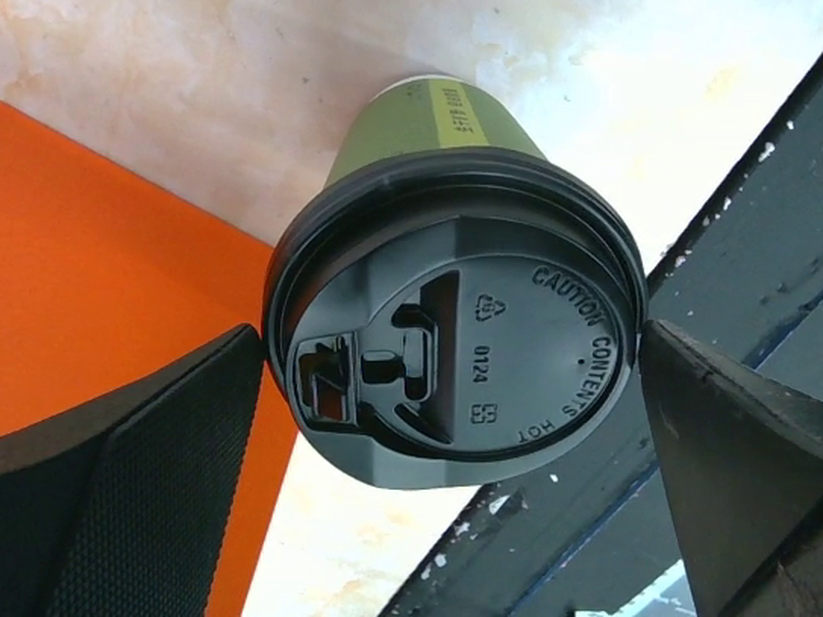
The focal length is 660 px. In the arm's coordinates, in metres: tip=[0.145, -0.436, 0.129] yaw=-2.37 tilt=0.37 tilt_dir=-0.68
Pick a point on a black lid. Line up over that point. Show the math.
Black lid: pixel (455, 282)
Spot straight below the gripper: (450, 338)
Gap right in the picture ≈ 0.002 m
Gap up in the picture ≈ 0.027 m
Picture right, in the arm's axes = (cos(yaw), sin(yaw)) = (cos(-2.37), sin(-2.37)) = (-0.717, -0.697)
Picture up, in the arm's axes = (-sin(yaw), cos(yaw)) = (0.697, -0.717)
Move = gap right · picture right + gap up · picture up = 0.002 · (-0.717, -0.697) + 0.027 · (0.697, -0.717) = (0.017, -0.021) m
New position = tip + move = (0.145, -0.436) + (0.017, -0.021) = (0.162, -0.457) m
Length of the move = √(0.017² + (-0.021)²) = 0.027 m
Lined up before the move (within 0.02 m)? 0.027 ≥ 0.02, so no
